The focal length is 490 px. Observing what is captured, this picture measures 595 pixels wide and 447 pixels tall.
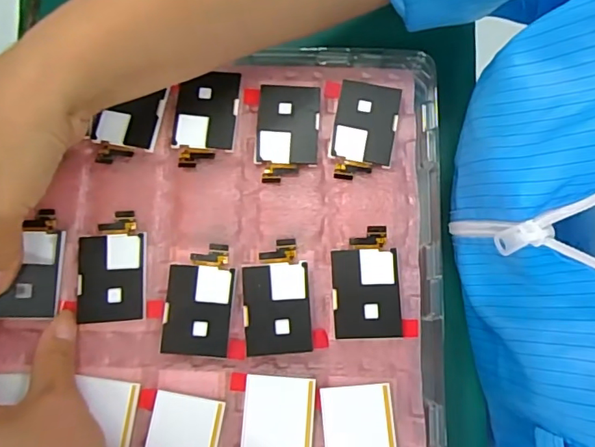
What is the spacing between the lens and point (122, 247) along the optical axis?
260 millimetres

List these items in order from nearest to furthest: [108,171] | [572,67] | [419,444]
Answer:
1. [572,67]
2. [419,444]
3. [108,171]

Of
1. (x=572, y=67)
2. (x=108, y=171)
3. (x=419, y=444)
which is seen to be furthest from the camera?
(x=108, y=171)

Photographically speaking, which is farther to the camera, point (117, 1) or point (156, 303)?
point (156, 303)

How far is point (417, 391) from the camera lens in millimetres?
251

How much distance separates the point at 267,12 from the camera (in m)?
0.244

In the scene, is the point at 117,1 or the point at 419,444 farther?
the point at 419,444

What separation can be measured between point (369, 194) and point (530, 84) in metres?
0.093

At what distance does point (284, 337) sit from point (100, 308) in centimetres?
9.6

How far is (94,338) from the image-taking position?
25.6cm

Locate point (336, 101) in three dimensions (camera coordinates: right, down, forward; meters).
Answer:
(0.022, -0.071, 0.282)

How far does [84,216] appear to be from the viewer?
26.8 centimetres

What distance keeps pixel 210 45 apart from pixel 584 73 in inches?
6.51

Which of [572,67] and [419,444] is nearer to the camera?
[572,67]

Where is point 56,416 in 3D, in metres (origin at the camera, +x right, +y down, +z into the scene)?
(-0.100, 0.080, 0.202)

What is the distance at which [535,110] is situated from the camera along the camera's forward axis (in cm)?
20.8

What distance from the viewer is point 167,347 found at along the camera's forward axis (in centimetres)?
24.8

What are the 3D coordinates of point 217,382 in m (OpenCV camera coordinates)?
(-0.041, 0.081, 0.251)

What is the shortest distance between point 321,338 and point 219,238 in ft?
0.250

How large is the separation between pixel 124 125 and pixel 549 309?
23.4 centimetres

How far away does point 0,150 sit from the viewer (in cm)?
19.6

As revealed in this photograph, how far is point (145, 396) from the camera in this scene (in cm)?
24.7

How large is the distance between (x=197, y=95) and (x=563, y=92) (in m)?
0.184
